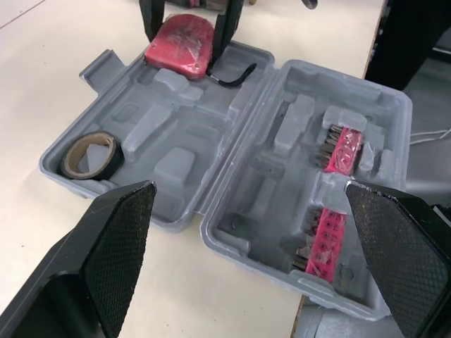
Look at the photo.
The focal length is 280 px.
Q1. What gripper opening do I need for the tape roll in mm?
A1. Around 43 mm.

Q2. Estimate the distance between the camera and the tape roll. Measure in mm.
A2. Around 216 mm.

